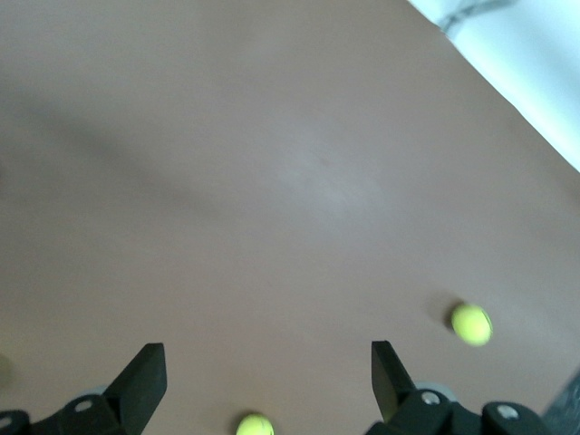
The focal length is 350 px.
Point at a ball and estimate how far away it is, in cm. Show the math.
Location: (469, 319)
Endpoints: (459, 337), (484, 312)
Apparent size = √((484 - 459)² + (337 - 312)²) = 35 px
Real size ≈ 6.6 cm
Distance = focal length × real size / apparent size = 350 × 6.6 / 35 = 66.0 cm
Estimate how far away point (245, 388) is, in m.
0.637
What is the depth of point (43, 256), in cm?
52.5
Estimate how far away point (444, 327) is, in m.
0.694
